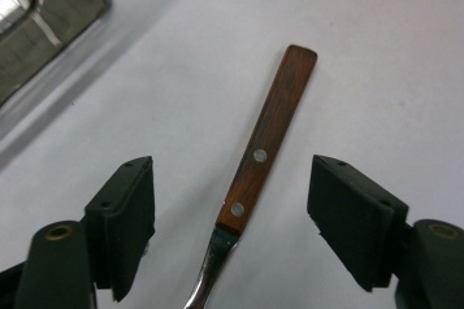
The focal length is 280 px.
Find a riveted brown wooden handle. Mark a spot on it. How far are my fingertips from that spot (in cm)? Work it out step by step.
Where the fingertips would meet: pixel (234, 174), depth: about 11.4 cm
Riveted brown wooden handle: pixel (299, 57), depth: about 13.9 cm
Ahead = object depth - fingertip depth = 13.9 - 11.4 = 2.5 cm
Right of the fingertips: about 3.4 cm
Down from the fingertips: about -5.6 cm
Total distance = sqrt(ahead^2 + right^2 + down^2) = sqrt(2.5^2 + 3.4^2 + (-5.6)^2) = 7.0 cm
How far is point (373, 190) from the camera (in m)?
0.074
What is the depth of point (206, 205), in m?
0.135
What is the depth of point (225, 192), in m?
0.136
